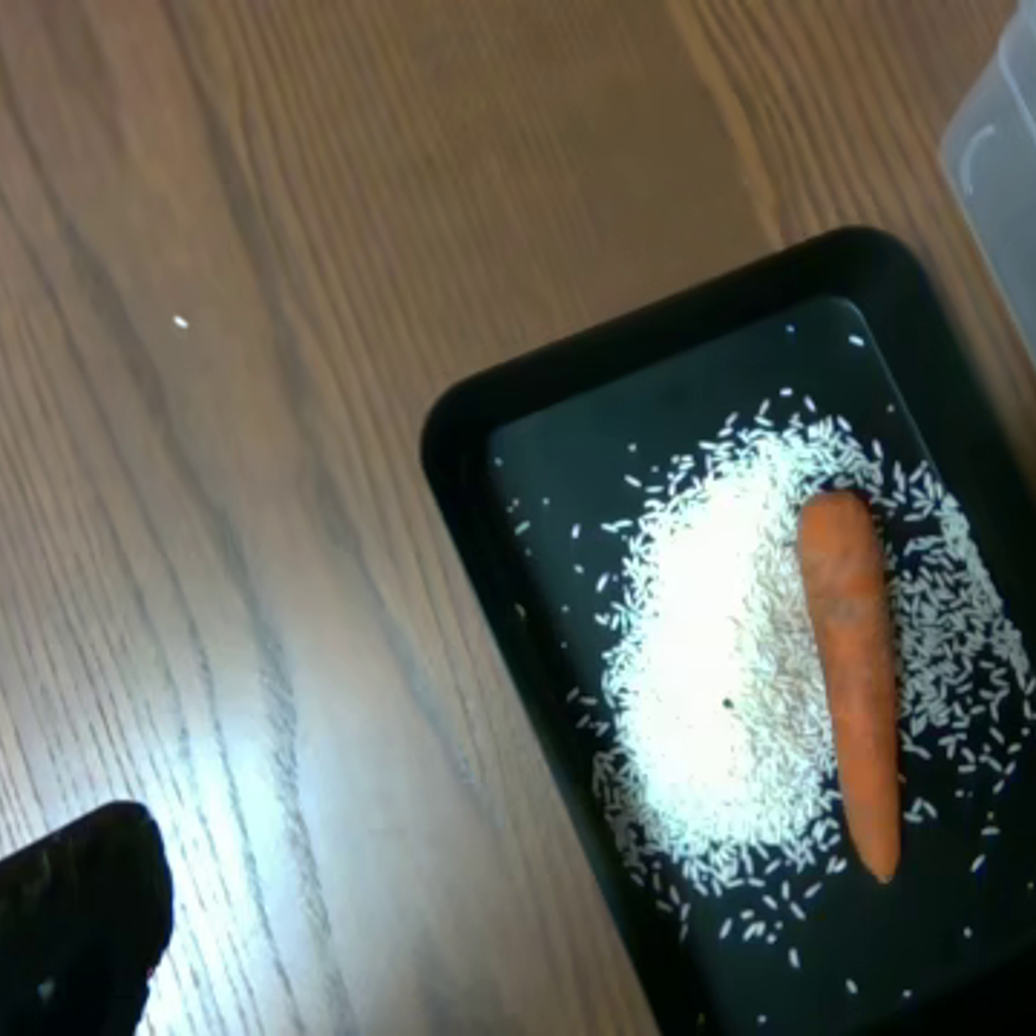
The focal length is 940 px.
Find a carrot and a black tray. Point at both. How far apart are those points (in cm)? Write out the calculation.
Carrot: pixel (841, 551), depth ≈ 32.5 cm
Black tray: pixel (605, 401), depth ≈ 35.4 cm
Gap across the image ≈ 9.9 cm
Depth gap = 35.4 - 32.5 = 2.9 cm
Straight-line distance = sqrt(gap across the image^2 + depth gap^2) = sqrt(9.9^2 + 2.9^2) = 10.3 cm
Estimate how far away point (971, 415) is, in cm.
34.8
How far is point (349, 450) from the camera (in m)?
0.350
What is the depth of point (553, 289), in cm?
36.1
